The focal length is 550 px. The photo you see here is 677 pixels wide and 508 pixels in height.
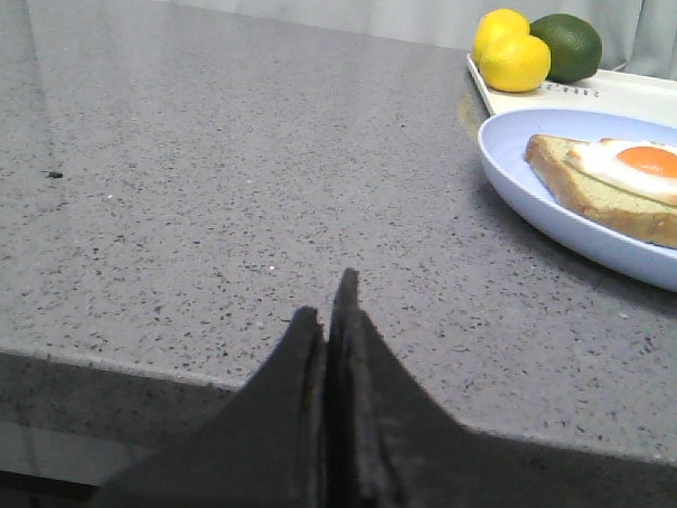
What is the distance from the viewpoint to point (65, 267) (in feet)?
0.749

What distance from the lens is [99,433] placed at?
0.649ft

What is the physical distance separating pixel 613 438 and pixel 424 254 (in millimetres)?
114

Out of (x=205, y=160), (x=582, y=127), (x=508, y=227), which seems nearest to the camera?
(x=508, y=227)

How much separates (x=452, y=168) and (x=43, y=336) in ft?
0.873

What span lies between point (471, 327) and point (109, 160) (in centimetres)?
22.3

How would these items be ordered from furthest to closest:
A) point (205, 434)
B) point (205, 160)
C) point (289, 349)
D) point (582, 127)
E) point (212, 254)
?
point (582, 127) → point (205, 160) → point (212, 254) → point (289, 349) → point (205, 434)

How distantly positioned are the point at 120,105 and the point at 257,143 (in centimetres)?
11.1

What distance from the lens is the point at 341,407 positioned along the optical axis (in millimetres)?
99

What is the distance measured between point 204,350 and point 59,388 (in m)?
0.049

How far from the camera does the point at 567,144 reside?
366 millimetres

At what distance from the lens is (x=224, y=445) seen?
6.8 centimetres

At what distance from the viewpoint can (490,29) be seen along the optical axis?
0.580 meters

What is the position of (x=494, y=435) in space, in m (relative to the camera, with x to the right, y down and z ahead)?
(0.051, 0.059, 0.184)

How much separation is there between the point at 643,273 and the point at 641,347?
0.126ft

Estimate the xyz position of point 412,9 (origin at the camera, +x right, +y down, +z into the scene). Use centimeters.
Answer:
(9.6, -31.8, 70.1)

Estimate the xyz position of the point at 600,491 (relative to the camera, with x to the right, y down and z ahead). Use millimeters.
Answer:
(87, 78, 188)

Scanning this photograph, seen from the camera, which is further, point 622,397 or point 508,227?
point 508,227

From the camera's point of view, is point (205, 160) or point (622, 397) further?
point (205, 160)

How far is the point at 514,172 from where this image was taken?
14.38 inches

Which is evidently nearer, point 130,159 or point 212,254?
point 212,254

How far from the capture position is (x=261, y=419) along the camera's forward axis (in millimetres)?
76

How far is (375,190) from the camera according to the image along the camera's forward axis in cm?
32.5
